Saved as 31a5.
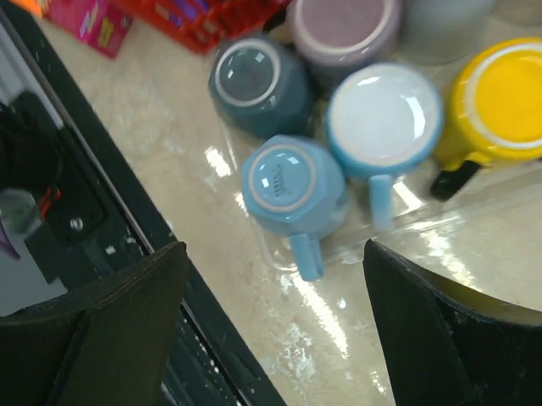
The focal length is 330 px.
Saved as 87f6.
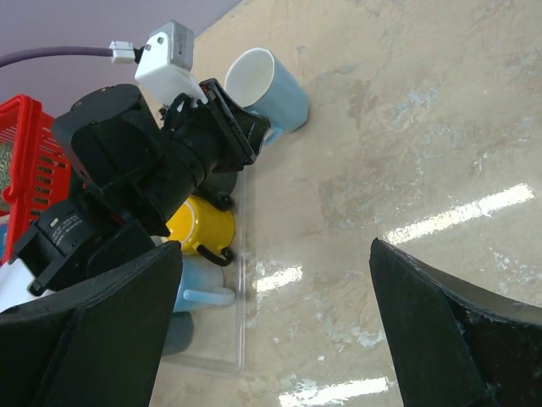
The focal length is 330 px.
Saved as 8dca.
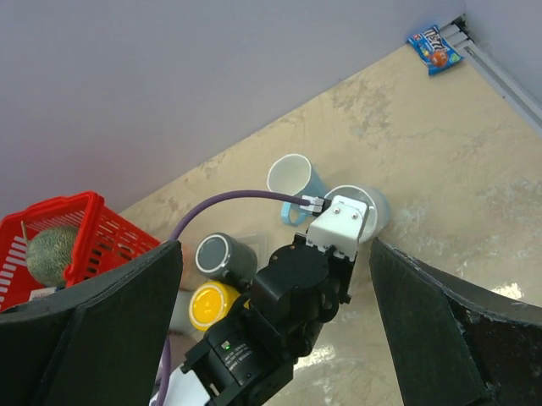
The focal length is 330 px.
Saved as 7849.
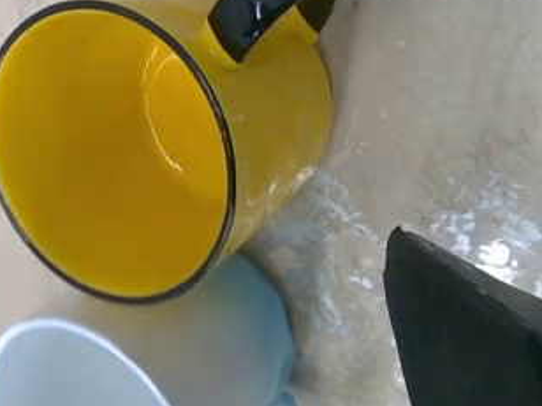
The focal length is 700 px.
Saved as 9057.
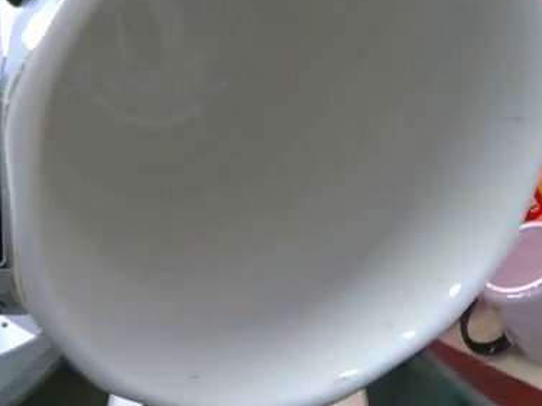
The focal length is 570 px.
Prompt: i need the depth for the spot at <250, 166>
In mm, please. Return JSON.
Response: {"estimate_mm": 124}

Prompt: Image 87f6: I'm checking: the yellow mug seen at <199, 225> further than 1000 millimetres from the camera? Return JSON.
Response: {"estimate": false}

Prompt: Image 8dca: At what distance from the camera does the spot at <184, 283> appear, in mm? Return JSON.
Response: {"estimate_mm": 654}

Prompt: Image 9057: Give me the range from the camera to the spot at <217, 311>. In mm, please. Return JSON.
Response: {"estimate_mm": 107}

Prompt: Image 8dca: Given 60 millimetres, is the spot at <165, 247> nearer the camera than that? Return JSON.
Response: {"estimate": false}

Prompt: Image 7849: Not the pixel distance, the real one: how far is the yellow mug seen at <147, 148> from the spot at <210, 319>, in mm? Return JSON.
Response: {"estimate_mm": 75}

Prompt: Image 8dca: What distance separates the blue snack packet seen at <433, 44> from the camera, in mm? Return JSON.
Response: {"estimate_mm": 633}

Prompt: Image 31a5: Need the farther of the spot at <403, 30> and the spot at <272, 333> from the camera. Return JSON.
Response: {"estimate": "spot at <272, 333>"}

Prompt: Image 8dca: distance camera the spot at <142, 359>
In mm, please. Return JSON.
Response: {"estimate_mm": 106}

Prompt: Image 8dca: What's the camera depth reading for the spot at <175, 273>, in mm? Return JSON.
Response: {"estimate_mm": 139}

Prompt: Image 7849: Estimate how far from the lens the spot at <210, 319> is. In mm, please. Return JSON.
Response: {"estimate_mm": 237}

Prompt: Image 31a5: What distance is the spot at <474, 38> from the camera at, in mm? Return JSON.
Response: {"estimate_mm": 288}

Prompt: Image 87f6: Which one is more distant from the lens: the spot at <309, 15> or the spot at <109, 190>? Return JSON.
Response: {"estimate": "spot at <309, 15>"}

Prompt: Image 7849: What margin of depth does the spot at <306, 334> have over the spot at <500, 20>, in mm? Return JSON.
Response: {"estimate_mm": 66}

